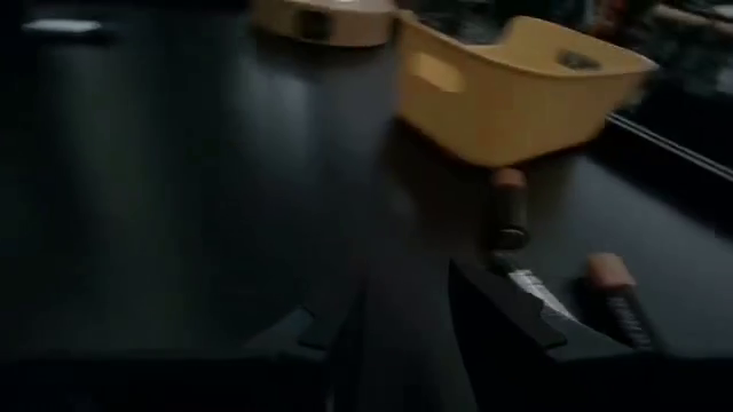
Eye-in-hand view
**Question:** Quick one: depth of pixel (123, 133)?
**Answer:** 6.8 inches or so.

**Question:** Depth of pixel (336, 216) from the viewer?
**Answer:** Estimated at 6.2 inches.

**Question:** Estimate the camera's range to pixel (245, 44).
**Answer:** Depth: 11.9 inches.

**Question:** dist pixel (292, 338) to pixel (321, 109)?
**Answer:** I get 7.6 inches.

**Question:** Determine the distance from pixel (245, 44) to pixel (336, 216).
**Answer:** I'd say 8.6 inches.

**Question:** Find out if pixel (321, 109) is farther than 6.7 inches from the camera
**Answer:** Yep

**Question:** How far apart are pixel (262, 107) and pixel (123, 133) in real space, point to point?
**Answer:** 3.0 inches or so.

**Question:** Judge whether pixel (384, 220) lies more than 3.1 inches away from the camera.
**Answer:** Yep

